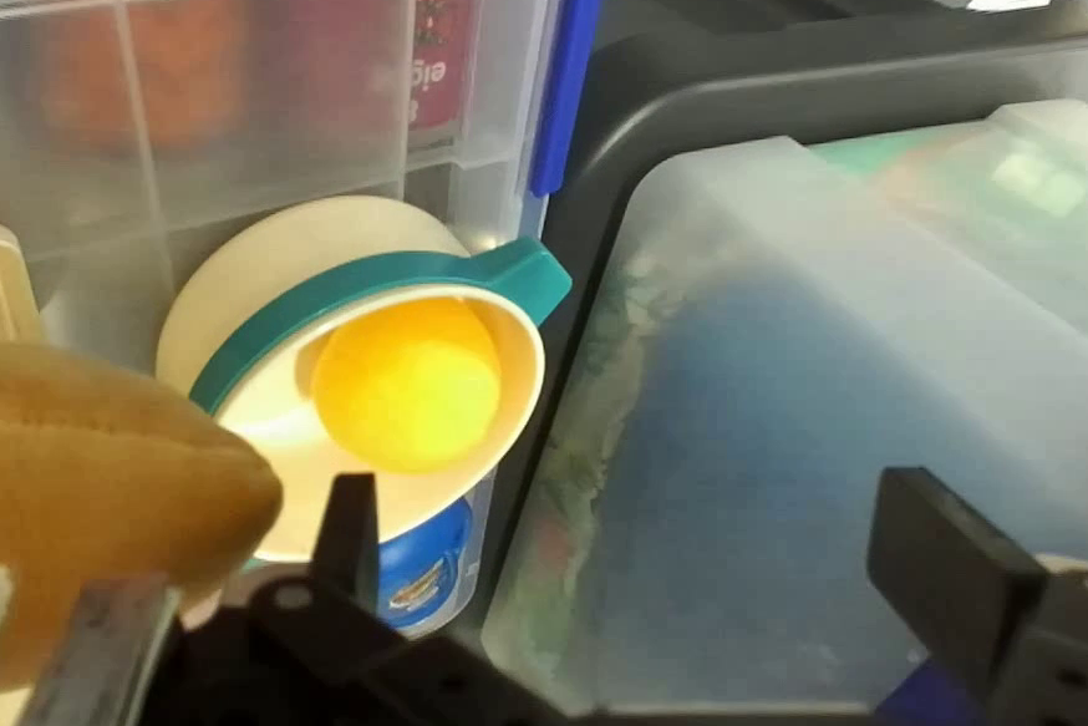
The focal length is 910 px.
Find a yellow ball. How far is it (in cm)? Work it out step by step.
Position in the image: (403, 389)
Edge pixels: (321, 419), (498, 360)
Apparent span = √((498 − 321)² + (419 − 360)²) = 187 px
Physical span ≈ 6.6 cm
Depth = focal length × physical span / apparent span = 910 × 6.6 / 187 = 32.1 cm
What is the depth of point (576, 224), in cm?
44.3
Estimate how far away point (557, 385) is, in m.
0.518
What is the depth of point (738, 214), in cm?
40.1
